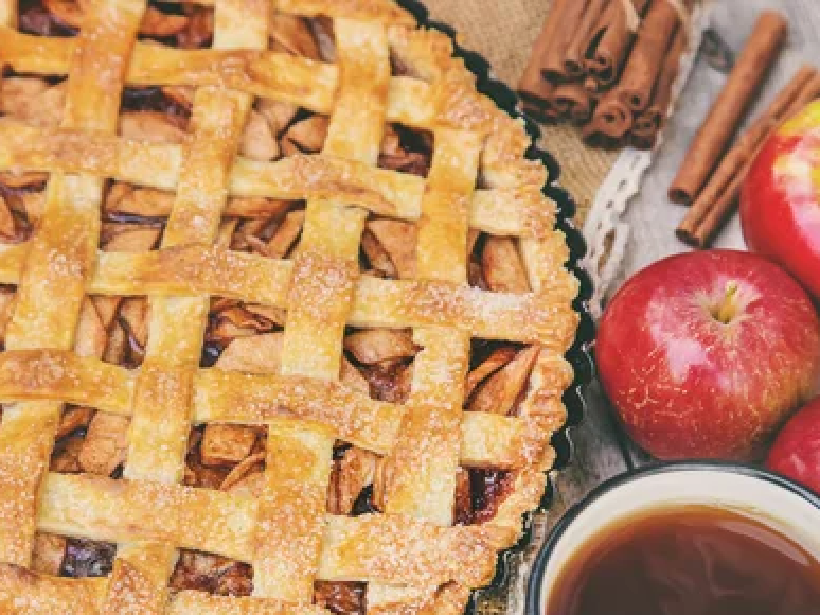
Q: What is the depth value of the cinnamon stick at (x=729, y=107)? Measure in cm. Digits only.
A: 66.8
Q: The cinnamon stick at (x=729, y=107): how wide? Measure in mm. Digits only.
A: 10
